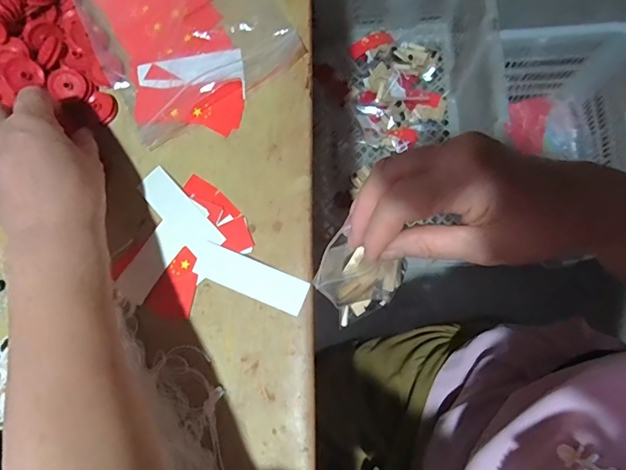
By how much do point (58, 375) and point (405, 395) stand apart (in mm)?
369

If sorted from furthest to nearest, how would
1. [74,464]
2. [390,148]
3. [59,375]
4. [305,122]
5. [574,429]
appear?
[390,148]
[305,122]
[574,429]
[59,375]
[74,464]

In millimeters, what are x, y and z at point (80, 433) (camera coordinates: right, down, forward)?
(-113, 96, 216)

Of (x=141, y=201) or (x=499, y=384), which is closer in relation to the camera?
(x=141, y=201)

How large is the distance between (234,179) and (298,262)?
0.285 ft

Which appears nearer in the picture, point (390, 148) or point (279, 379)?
point (279, 379)

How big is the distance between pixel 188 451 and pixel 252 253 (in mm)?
147

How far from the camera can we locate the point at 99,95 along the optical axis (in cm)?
37.7

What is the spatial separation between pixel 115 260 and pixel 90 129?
0.11 m

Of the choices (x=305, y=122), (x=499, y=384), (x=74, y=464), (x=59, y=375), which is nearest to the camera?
(x=74, y=464)

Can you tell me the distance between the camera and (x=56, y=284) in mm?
258

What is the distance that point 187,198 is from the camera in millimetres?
354

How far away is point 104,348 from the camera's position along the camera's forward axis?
248mm

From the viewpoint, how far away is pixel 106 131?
375 mm

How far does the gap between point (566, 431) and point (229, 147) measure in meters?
0.32

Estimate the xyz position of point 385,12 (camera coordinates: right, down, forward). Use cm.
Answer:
(12.7, -38.5, 75.4)

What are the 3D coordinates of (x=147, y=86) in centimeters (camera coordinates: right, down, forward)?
(-13.8, -12.4, 37.1)

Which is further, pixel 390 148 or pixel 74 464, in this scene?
pixel 390 148

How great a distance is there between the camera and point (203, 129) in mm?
366

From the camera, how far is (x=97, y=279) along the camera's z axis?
0.874ft

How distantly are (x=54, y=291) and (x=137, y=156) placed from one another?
0.15 meters

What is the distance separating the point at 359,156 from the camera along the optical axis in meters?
0.76

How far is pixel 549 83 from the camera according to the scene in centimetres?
88.8
